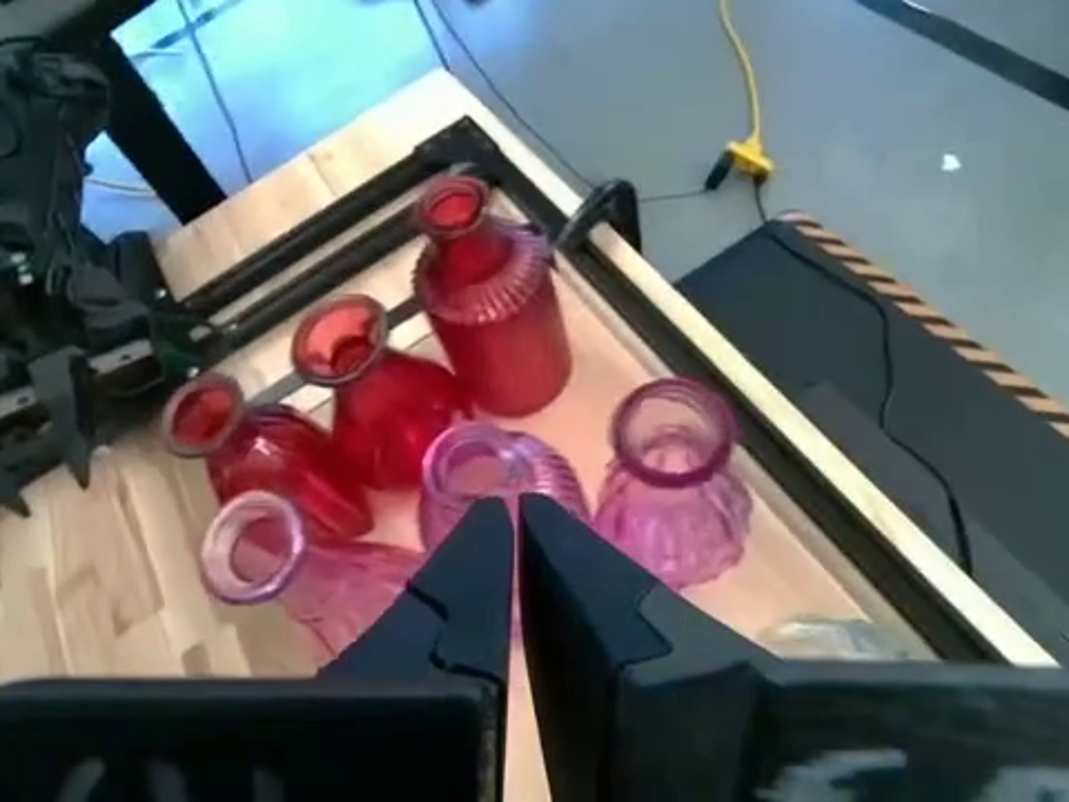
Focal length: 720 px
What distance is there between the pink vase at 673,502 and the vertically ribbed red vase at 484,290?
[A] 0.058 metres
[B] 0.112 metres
B
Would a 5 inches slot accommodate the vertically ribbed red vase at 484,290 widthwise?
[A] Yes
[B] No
A
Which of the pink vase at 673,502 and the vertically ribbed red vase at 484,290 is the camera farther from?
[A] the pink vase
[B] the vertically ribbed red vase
B
